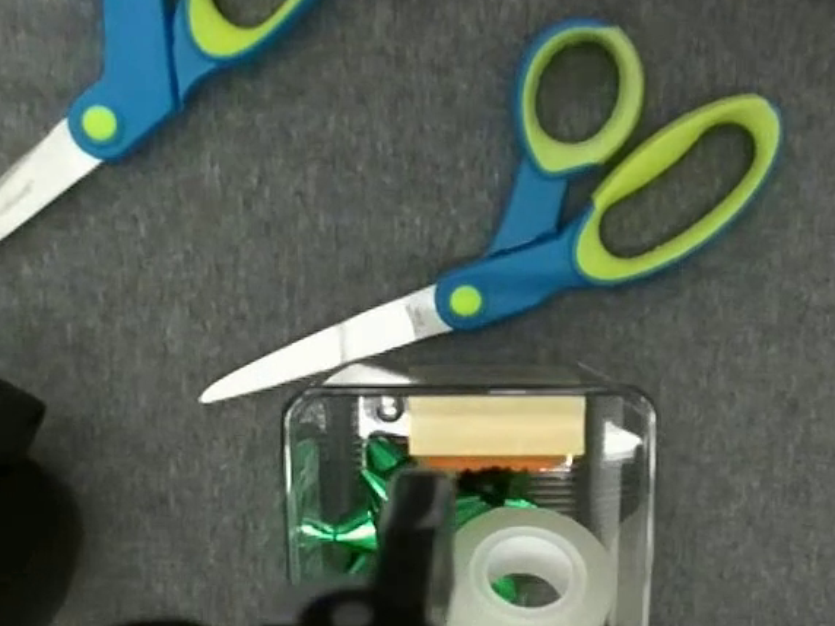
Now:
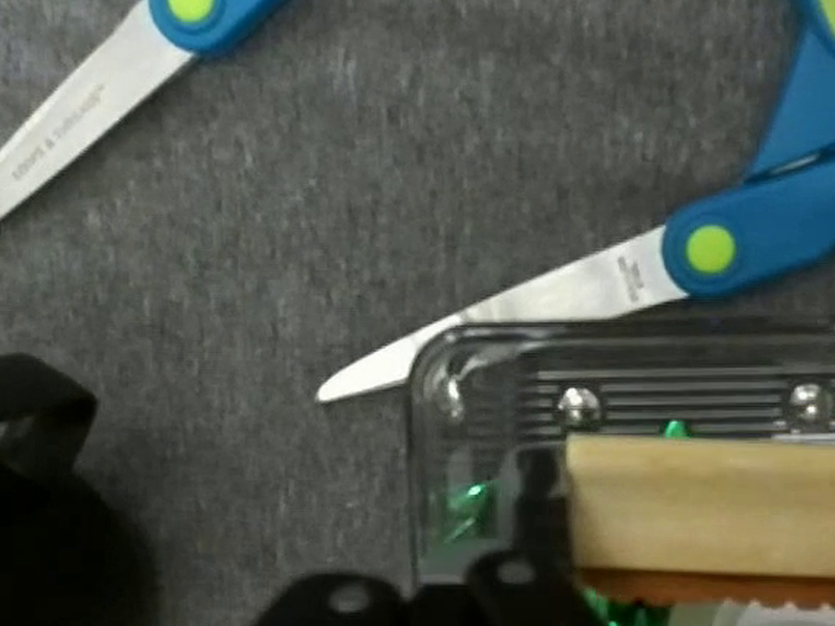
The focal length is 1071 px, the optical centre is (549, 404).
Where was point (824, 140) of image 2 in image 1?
[536, 231]
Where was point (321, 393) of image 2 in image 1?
[203, 397]
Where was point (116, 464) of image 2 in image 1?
[48, 442]
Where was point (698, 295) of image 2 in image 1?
[459, 329]
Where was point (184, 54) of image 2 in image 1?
[94, 160]
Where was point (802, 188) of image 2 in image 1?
[524, 261]
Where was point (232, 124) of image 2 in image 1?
[130, 205]
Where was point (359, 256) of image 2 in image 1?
[225, 297]
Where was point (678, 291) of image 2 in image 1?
[446, 326]
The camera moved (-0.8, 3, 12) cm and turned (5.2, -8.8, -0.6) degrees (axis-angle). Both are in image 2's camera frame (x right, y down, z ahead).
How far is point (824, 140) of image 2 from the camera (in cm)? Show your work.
In image 1: (536, 231)
Lens distortion: small
Without the rotation = (536, 231) rotated by (-5.2, 8.8, 0.6) degrees = (702, 329)
Shift in y = 329 - 140 = 189 px
Pixels from centre = 329 - 404 = -75 px
Depth = (focal length · move down - pixels from centre · move ahead) / shift = (1071 · 3 - (-75) · 12) / 189 = (3213 - (-900)) / 189 = 4113 / 189 = 21.8 cm
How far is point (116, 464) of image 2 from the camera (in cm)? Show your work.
In image 1: (48, 442)
Lens distortion: small
Without the rotation = (48, 442) rotated by (-5.2, 8.8, 0.6) degrees = (233, 531)
Shift in x = 233 - 116 = 117 px
Pixels from centre = 233 - 549 = -316 px
Depth = (focal length · move right - pixels from centre · move ahead) / shift = (1071 · (-0.8) - (-316) · 12) / 117 = (-856.8 - (-3792)) / 117 = 2935.2 / 117 = 25.1 cm
